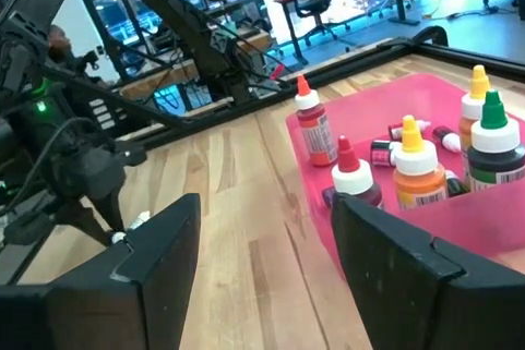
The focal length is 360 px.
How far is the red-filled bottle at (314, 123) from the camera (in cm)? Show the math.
True span ≈ 11.9 cm
Edges: (299, 75), (327, 165)
Span in pixels = √((327 − 299)² + (165 − 75)²) = 94 px
Distance from the camera = focal length × true span ÷ span in pixels = 360 × 11.9 ÷ 94 = 45.6 cm
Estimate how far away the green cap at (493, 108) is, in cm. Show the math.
True span ≈ 2.5 cm
Edges: (493, 91), (493, 129)
Span in pixels = 129 − 91 = 38 px
Distance from the camera = focal length × true span ÷ span in pixels = 360 × 2.5 ÷ 38 = 23.7 cm
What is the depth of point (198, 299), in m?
0.330
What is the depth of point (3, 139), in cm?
34.6
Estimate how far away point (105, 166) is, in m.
0.379
